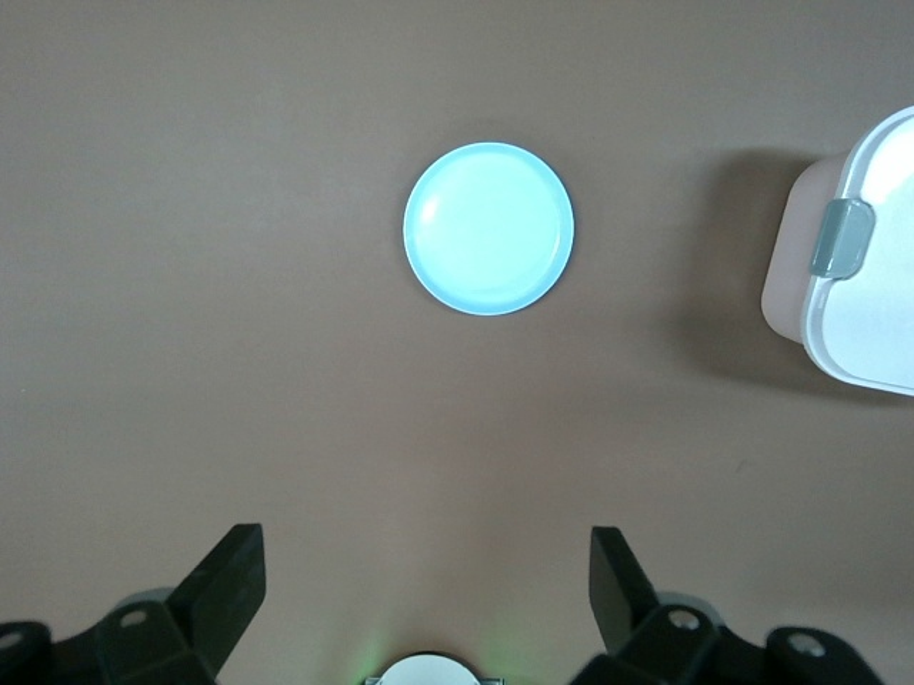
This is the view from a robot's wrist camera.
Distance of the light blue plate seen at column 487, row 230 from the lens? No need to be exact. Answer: Around 61 cm
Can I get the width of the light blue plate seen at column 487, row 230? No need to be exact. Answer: Around 19 cm
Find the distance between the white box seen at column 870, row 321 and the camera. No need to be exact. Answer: Around 47 cm
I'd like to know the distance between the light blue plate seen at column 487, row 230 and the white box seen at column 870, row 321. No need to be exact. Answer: Around 37 cm
